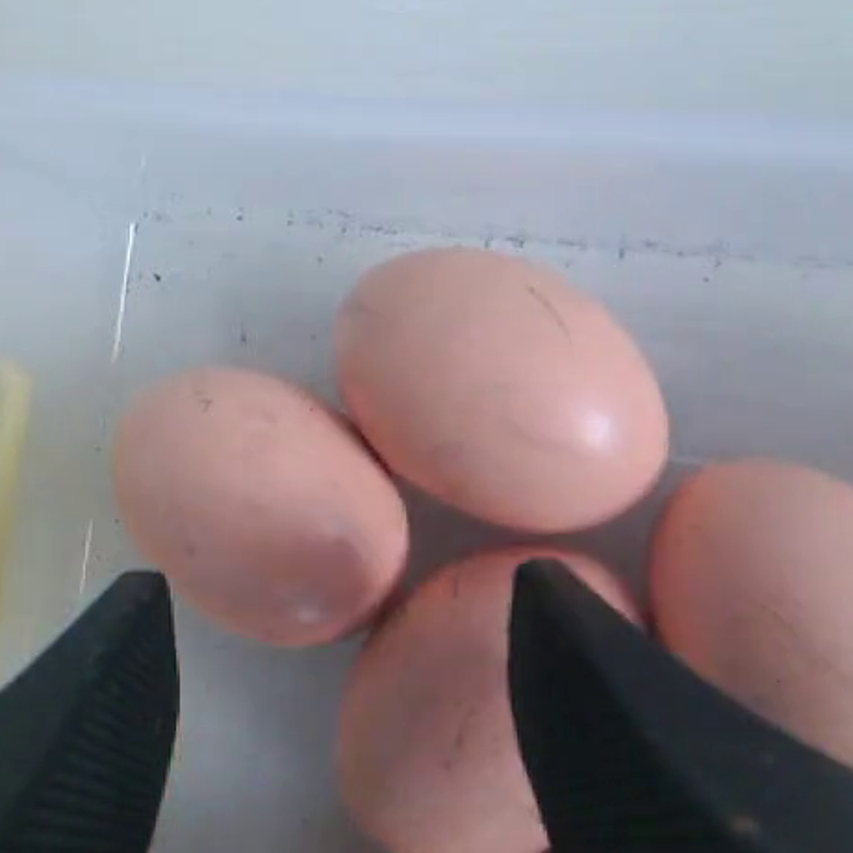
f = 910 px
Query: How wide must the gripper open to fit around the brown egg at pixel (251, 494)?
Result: about 0.053 metres
